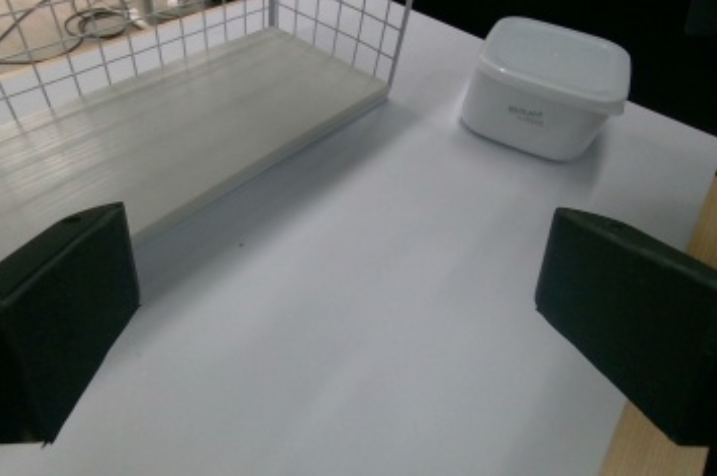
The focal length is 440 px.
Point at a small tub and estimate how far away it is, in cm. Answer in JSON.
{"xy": [548, 87], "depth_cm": 32.6}
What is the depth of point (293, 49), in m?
0.427
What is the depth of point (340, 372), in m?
0.229
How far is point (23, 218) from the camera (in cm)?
25.9
